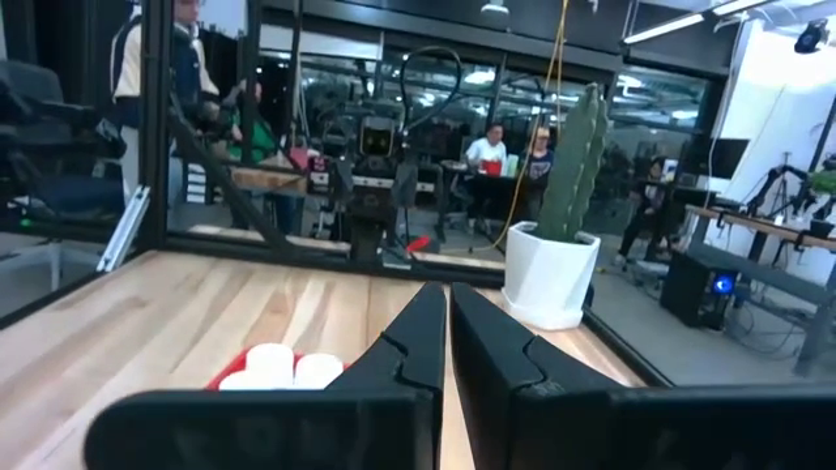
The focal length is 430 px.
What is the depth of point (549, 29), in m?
4.359
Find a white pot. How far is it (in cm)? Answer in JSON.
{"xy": [550, 266], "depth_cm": 62.1}
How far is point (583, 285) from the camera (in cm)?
64.8
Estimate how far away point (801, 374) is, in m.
2.575
